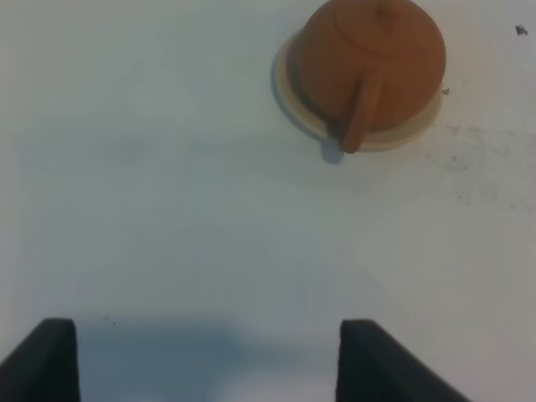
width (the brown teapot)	8.5 cm
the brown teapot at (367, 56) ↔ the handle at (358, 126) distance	3.9 cm
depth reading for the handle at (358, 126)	36.9 cm
